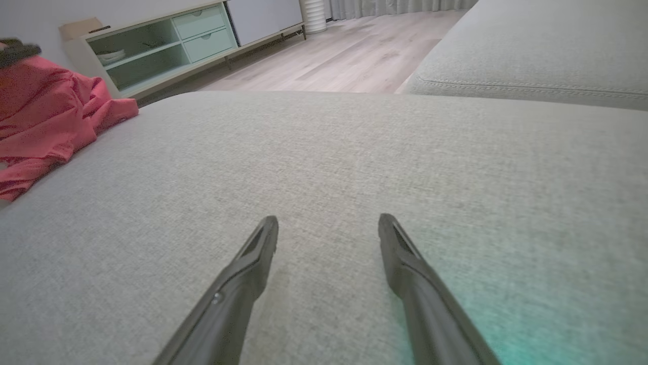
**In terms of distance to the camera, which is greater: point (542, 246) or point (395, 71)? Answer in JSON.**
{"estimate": "point (395, 71)"}

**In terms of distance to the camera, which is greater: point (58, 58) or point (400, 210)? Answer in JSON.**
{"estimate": "point (58, 58)"}

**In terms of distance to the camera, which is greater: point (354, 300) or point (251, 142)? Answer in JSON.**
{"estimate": "point (251, 142)"}

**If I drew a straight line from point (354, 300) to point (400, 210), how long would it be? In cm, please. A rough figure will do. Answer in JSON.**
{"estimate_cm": 5}

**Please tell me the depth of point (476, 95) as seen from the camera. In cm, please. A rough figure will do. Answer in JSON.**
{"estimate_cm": 35}

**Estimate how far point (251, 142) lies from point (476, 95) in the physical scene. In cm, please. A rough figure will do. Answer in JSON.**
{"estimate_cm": 33}

